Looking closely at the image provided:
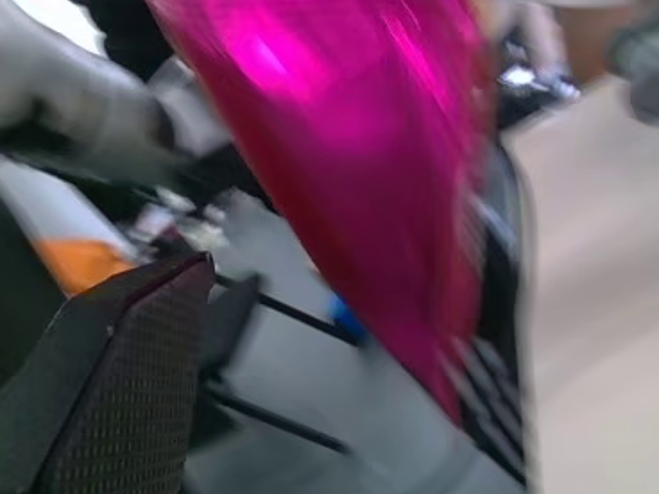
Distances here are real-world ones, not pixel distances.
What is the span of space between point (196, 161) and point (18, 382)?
33.7 centimetres

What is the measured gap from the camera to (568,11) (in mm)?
834

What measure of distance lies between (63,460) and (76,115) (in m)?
0.32

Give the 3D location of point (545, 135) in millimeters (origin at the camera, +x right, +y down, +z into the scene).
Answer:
(219, -114, 701)

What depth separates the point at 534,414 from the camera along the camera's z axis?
0.37 m

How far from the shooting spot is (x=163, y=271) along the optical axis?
93 millimetres

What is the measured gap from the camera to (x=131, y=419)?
0.07 metres

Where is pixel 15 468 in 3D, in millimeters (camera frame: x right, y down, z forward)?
(-26, 18, 61)

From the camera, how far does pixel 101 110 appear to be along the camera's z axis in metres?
0.36

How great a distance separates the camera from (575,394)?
1.191 feet

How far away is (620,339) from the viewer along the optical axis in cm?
37.0

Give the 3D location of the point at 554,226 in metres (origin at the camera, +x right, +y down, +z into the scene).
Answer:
(0.165, -0.016, 0.508)

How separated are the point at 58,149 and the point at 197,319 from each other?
0.30m

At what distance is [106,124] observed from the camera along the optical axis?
0.37 m

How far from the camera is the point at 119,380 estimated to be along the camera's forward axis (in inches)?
2.85
